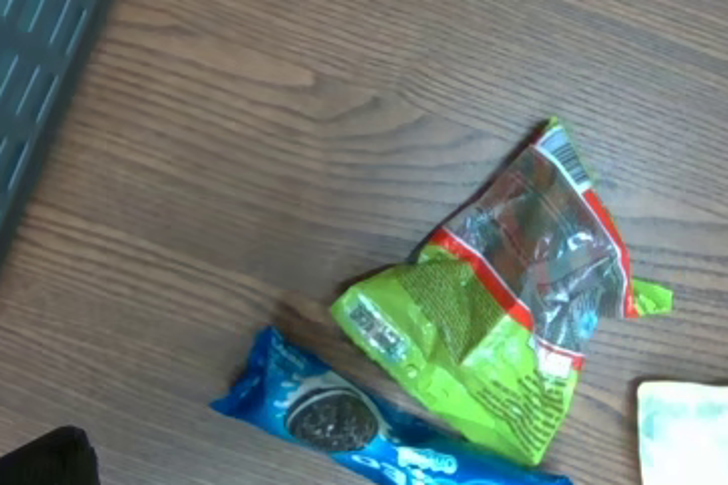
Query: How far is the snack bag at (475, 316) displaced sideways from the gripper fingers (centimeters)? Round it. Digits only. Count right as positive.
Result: +2
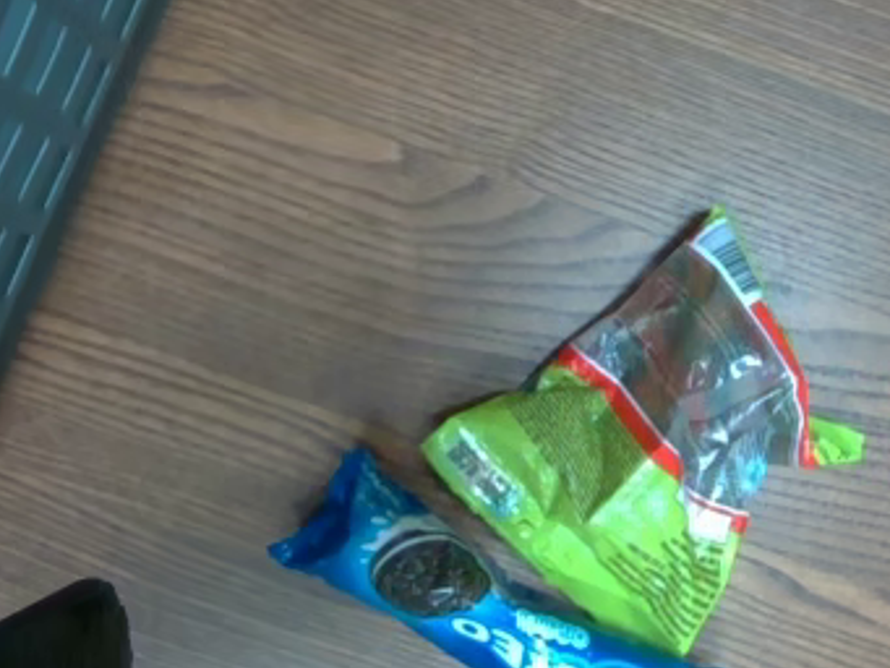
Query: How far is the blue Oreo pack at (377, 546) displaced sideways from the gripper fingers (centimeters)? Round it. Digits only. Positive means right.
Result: -7
